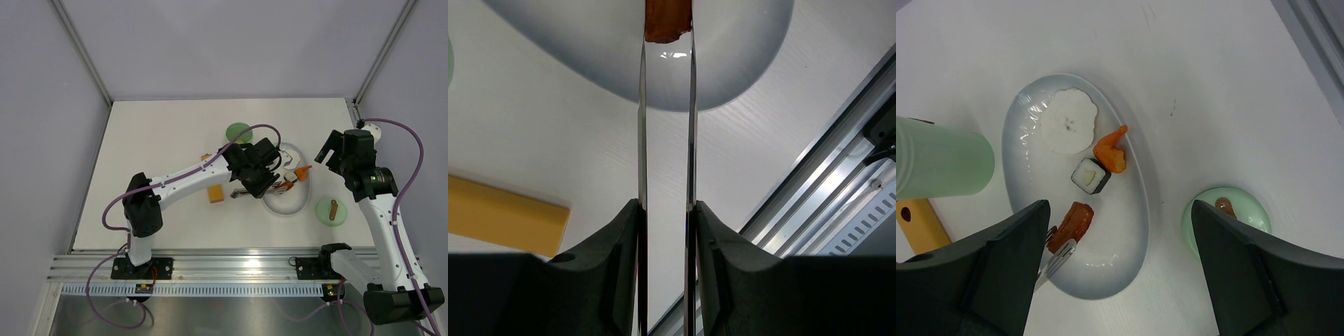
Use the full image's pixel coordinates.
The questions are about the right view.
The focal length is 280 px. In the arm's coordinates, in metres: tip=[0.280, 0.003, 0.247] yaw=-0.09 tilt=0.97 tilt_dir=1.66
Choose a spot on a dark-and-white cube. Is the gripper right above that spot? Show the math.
Dark-and-white cube: at (1091, 175)
Spot straight below the gripper: (1164, 197)
Offset right in the picture ≈ -0.096 m
Offset up in the picture ≈ 0.031 m
Picture right, in the arm's axes = (cos(yaw), sin(yaw)) = (cos(-0.09), sin(-0.09)) = (0.996, -0.090)
Picture up, in the arm's axes = (-sin(yaw), cos(yaw)) = (0.090, 0.996)
Move = offset right × picture right + offset up × picture up = -0.096 × (0.996, -0.090) + 0.031 × (0.090, 0.996) = (-0.093, 0.040) m
Target = tip + move = (0.280, 0.003) + (-0.093, 0.040) = (0.187, 0.043) m
Length of the move = √((-0.093)² + 0.040²) = 0.101 m
Lined up (within 0.02 m)? 0.101 ≥ 0.02, so no
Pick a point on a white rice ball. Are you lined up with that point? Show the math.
White rice ball: at (1068, 120)
Spot straight below the gripper: (1164, 197)
Offset right in the picture ≈ -0.131 m
Offset up in the picture ≈ 0.110 m
Picture right, in the arm's axes = (cos(yaw), sin(yaw)) = (cos(-0.09), sin(-0.09)) = (0.996, -0.090)
Picture up, in the arm's axes = (-sin(yaw), cos(yaw)) = (0.090, 0.996)
Move = offset right × picture right + offset up × picture up = -0.131 × (0.996, -0.090) + 0.110 × (0.090, 0.996) = (-0.121, 0.121) m
Target = tip + move = (0.280, 0.003) + (-0.121, 0.121) = (0.159, 0.124) m
Length of the move = √((-0.121)² + 0.121²) = 0.171 m
Lined up (within 0.02 m)? 0.171 ≥ 0.02, so no
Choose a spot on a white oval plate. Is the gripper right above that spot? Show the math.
White oval plate: at (1120, 245)
Spot straight below the gripper: (1164, 197)
Offset right in the picture ≈ -0.061 m
Offset up in the picture ≈ -0.066 m
Picture right, in the arm's axes = (cos(yaw), sin(yaw)) = (cos(-0.09), sin(-0.09)) = (0.996, -0.090)
Picture up, in the arm's axes = (-sin(yaw), cos(yaw)) = (0.090, 0.996)
Move = offset right × picture right + offset up × picture up = -0.061 × (0.996, -0.090) + (-0.066) × (0.090, 0.996) = (-0.067, -0.060) m
Target = tip + move = (0.280, 0.003) + (-0.067, -0.060) = (0.213, -0.057) m
Length of the move = √((-0.067)² + (-0.060)²) = 0.090 m
Lined up (within 0.02 m)? 0.090 ≥ 0.02, so no
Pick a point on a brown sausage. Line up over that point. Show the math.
Brown sausage: at (1072, 224)
Spot straight below the gripper: (1164, 197)
Offset right in the picture ≈ -0.107 m
Offset up in the picture ≈ -0.032 m
Picture right, in the arm's axes = (cos(yaw), sin(yaw)) = (cos(-0.09), sin(-0.09)) = (0.996, -0.090)
Picture up, in the arm's axes = (-sin(yaw), cos(yaw)) = (0.090, 0.996)
Move = offset right × picture right + offset up × picture up = -0.107 × (0.996, -0.090) + (-0.032) × (0.090, 0.996) = (-0.109, -0.022) m
Target = tip + move = (0.280, 0.003) + (-0.109, -0.022) = (0.171, -0.019) m
Length of the move = √((-0.109)² + (-0.022)²) = 0.111 m
Lined up before the move (within 0.02 m)? 0.111 ≥ 0.02, so no
